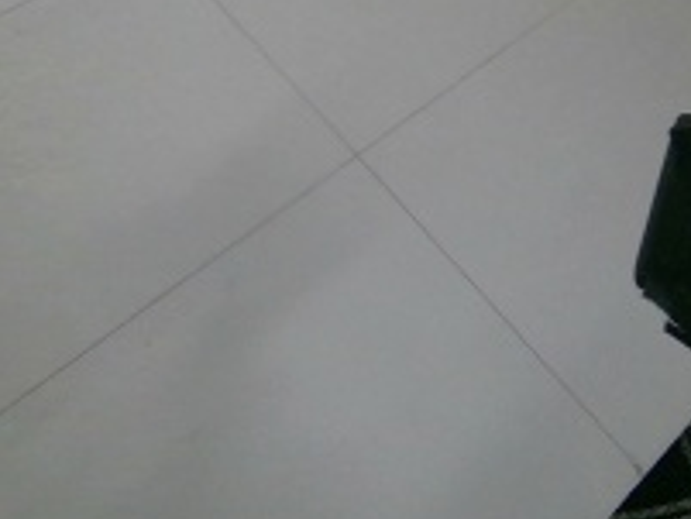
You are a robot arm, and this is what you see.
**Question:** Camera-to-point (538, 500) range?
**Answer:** It's about 0.192 meters away.

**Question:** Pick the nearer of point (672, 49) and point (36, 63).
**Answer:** Point (36, 63) sits closer.

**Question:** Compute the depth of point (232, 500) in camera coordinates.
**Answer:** The depth is 0.170 meters.

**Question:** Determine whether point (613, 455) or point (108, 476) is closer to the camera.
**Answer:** Point (108, 476) is closer to the camera.

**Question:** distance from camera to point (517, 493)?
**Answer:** About 0.192 meters from the camera.

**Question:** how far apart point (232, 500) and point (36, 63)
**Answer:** It comes to 0.124 meters.

